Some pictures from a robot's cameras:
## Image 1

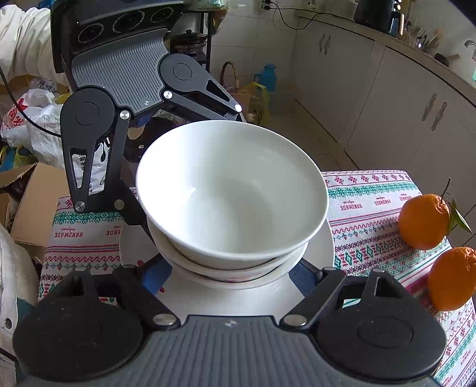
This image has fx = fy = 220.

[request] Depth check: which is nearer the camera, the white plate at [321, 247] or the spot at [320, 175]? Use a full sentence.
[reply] Between the white plate at [321, 247] and the spot at [320, 175], the one that comes first in depth is the spot at [320, 175].
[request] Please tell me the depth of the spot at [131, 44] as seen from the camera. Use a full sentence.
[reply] The distance from the camera to the spot at [131, 44] comes out to 12.6 cm.
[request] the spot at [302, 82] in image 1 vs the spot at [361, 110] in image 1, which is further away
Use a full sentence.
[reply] Out of the spot at [302, 82] in image 1 and the spot at [361, 110] in image 1, the one further from the camera is the spot at [302, 82] in image 1.
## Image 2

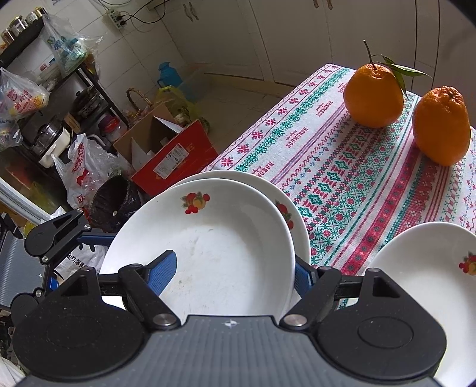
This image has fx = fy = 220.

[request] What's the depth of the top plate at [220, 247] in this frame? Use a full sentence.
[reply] The picture puts the top plate at [220, 247] at a depth of 17.4 cm.
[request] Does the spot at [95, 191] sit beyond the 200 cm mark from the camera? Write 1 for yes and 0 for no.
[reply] 0
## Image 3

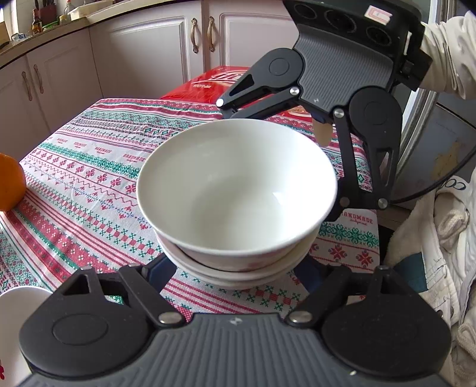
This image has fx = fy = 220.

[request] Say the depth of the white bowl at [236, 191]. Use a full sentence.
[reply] Along the camera's viewing axis, the white bowl at [236, 191] is 16.4 cm out.
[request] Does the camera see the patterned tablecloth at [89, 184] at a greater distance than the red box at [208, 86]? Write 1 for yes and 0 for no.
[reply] 0
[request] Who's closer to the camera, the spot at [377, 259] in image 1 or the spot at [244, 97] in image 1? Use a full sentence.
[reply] Comparing the spot at [377, 259] in image 1 with the spot at [244, 97] in image 1, the nearer to the camera is the spot at [377, 259] in image 1.
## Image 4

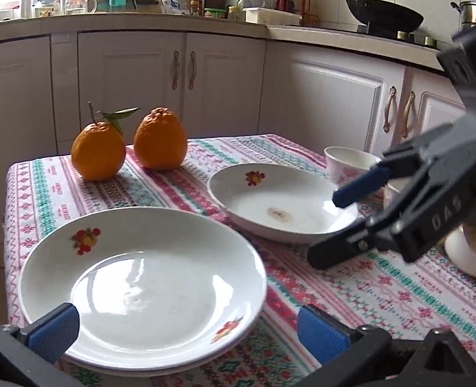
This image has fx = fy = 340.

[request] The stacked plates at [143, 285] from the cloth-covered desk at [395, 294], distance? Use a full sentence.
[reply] The segment joining the stacked plates at [143, 285] and the cloth-covered desk at [395, 294] has a length of 24.0 cm.
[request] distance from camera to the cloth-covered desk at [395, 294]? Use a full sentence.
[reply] The estimated depth of the cloth-covered desk at [395, 294] from the camera is 29.8 cm.
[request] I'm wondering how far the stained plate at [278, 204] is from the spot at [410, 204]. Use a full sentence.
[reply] The spot at [410, 204] and the stained plate at [278, 204] sit about 29.1 cm from each other.
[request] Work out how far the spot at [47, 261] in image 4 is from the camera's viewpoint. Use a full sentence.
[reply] Measured from the camera, the spot at [47, 261] in image 4 is 22.9 cm away.
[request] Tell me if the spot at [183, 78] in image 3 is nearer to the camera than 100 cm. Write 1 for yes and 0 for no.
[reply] 1
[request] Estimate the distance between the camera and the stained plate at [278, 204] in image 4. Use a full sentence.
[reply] Seen from the camera, the stained plate at [278, 204] in image 4 lies at a depth of 44.2 cm.
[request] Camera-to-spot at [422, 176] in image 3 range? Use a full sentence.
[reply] The depth of the spot at [422, 176] in image 3 is 52.2 cm.
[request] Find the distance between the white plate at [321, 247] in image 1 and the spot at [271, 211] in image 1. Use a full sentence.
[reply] distance from the white plate at [321, 247] in image 1 to the spot at [271, 211] in image 1 is roughly 6.3 cm
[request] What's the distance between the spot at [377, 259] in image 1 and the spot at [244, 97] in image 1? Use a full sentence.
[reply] The Euclidean distance from the spot at [377, 259] in image 1 to the spot at [244, 97] in image 1 measures 92.5 cm.
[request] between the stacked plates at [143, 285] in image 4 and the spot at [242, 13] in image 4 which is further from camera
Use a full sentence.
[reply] From the camera's viewpoint, the farther of the stacked plates at [143, 285] in image 4 and the spot at [242, 13] in image 4 is the spot at [242, 13] in image 4.
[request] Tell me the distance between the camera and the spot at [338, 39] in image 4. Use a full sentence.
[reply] Measured from the camera, the spot at [338, 39] in image 4 is 98.9 cm away.
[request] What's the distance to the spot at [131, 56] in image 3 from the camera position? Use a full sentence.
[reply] The z-distance from the camera to the spot at [131, 56] in image 3 is 76.2 cm.
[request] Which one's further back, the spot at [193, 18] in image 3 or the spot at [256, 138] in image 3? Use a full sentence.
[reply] Between the spot at [193, 18] in image 3 and the spot at [256, 138] in image 3, the object deeper in the scene is the spot at [193, 18] in image 3.
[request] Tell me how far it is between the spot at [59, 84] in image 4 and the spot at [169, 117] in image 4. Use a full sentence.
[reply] The distance from the spot at [59, 84] in image 4 to the spot at [169, 117] in image 4 is 66.9 cm.
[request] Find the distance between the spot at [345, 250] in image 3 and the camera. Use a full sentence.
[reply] Along the camera's viewing axis, the spot at [345, 250] in image 3 is 18.8 cm out.
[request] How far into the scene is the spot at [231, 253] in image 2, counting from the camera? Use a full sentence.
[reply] Looking through the camera, the spot at [231, 253] in image 2 is about 16.7 cm away.
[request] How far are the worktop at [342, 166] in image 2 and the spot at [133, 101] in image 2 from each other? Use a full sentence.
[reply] The segment joining the worktop at [342, 166] in image 2 and the spot at [133, 101] in image 2 has a length of 157.4 cm.
